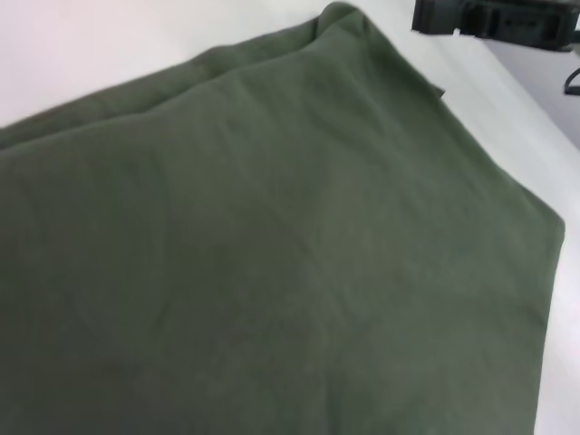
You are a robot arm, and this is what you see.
[request] Is the shirt seen at (x=272, y=273) nearer than 320 mm to the camera or not?
[reply] yes
[request] From where this photo was taken, how far away is point (x=104, y=102)?
[reply] 220 mm
[request] Please determine how far apart point (x=549, y=142) and the shirt seen at (x=272, y=273) are.
[reply] 535 mm
[request] Are the camera and point (x=472, y=94) separated by more than 1000 mm?
[reply] no
[request] i need the depth for point (x=53, y=355)
[reply] 146 mm
[request] What depth does the camera see point (x=179, y=146) at?
[reply] 213 mm
[request] Camera distance of point (x=382, y=409)?
[reply] 210 mm
[request] Measure the straight-line distance from point (x=104, y=102) to point (x=53, y=355).
[reply] 111 mm
